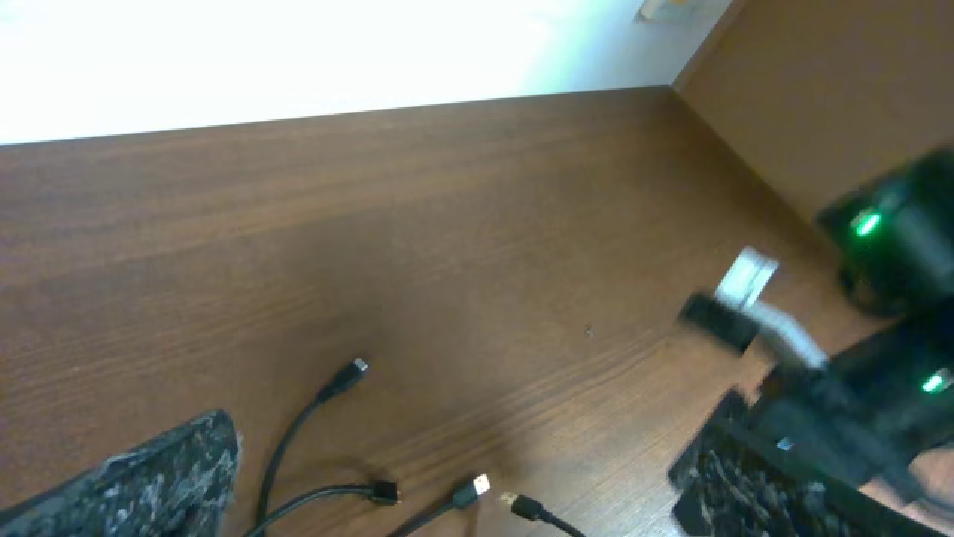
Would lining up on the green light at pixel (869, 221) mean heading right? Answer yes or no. Yes
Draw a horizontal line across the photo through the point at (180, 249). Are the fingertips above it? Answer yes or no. No.
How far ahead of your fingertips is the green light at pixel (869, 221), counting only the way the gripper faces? The green light at pixel (869, 221): 16.5 centimetres.
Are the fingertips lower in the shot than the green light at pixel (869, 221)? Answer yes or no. Yes.
